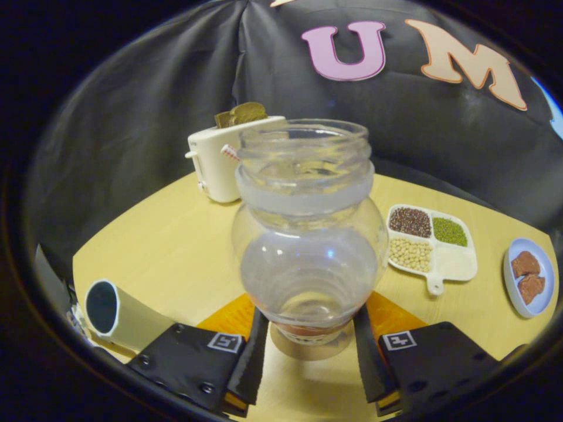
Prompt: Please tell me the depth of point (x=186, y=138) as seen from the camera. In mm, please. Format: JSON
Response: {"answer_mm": 723}

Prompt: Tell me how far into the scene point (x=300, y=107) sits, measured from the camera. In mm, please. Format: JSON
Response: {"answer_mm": 576}

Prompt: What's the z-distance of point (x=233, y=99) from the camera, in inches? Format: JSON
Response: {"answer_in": 29.1}

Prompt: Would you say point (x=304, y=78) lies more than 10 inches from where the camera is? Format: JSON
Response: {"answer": true}

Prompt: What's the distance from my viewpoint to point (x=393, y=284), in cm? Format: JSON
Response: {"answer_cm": 17.8}

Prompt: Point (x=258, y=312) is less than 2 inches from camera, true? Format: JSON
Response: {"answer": false}

